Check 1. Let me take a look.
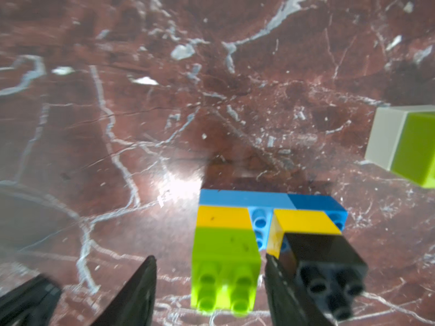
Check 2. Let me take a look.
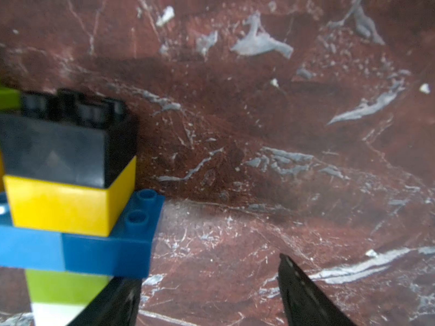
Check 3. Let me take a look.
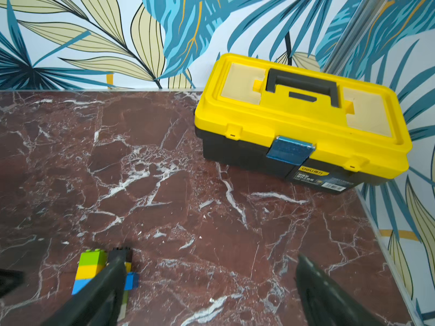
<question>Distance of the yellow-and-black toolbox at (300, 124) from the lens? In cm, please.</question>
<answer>30.1</answer>
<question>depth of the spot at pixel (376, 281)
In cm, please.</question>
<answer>36.7</answer>
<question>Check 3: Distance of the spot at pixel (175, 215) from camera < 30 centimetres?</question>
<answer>no</answer>
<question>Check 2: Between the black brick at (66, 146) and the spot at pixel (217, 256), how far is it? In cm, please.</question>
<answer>10.0</answer>
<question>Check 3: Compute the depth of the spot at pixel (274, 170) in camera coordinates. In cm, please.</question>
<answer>41.9</answer>
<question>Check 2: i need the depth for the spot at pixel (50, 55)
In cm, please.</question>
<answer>7.1</answer>
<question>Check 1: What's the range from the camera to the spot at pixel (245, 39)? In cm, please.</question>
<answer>10.3</answer>
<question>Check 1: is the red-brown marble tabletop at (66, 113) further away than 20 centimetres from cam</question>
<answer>no</answer>
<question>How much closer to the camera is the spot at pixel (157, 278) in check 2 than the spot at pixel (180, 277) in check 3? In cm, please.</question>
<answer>22.4</answer>
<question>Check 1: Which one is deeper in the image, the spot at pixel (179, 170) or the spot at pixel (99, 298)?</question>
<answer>spot at pixel (99, 298)</answer>
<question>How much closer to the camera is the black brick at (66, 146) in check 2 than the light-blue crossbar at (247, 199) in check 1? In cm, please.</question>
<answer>6.9</answer>
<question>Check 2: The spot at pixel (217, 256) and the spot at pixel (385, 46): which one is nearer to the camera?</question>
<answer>spot at pixel (385, 46)</answer>
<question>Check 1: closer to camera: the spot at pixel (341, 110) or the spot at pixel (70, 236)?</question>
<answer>spot at pixel (341, 110)</answer>
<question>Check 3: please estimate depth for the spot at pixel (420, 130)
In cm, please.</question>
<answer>36.7</answer>
